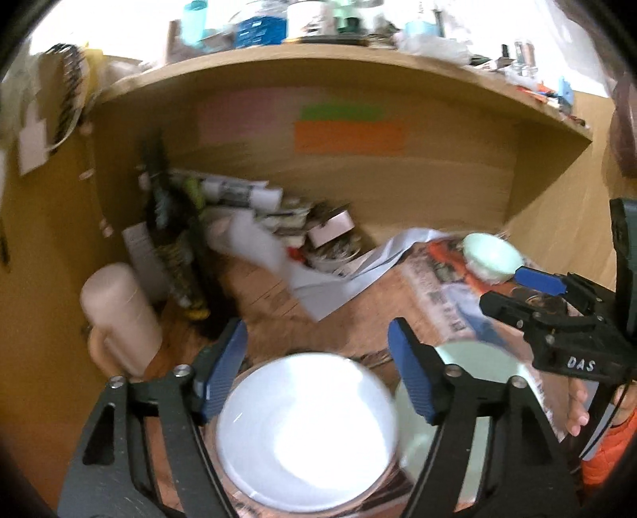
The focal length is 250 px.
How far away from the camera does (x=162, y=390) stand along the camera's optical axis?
0.06 metres

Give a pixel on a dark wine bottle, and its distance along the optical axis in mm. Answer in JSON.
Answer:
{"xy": [175, 255], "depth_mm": 232}

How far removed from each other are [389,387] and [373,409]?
3.33 inches

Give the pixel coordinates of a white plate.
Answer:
(306, 430)

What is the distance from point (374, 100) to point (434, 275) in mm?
335

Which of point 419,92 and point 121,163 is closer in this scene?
point 121,163

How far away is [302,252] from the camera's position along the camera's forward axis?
40.7 cm

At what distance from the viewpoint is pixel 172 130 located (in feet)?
1.16

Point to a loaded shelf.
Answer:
(318, 60)

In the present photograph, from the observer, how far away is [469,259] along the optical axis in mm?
402

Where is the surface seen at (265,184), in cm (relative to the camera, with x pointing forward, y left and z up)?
(30.5, 6.8, 9.4)

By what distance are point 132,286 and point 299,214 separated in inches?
9.91

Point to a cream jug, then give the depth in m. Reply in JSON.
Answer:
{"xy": [119, 315], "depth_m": 0.189}

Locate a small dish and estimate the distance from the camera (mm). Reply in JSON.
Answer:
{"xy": [492, 257], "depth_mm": 439}

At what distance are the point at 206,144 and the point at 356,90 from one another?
11.10 inches

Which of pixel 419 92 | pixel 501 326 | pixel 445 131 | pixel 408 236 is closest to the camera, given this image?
pixel 501 326

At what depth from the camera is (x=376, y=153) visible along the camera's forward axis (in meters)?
0.41

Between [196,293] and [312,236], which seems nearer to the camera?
[196,293]

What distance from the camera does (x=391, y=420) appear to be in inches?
6.00

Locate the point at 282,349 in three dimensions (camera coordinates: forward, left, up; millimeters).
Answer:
(294, 45, -117)

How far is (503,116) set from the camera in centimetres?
34.8

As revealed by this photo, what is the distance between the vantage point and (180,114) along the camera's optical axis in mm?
338
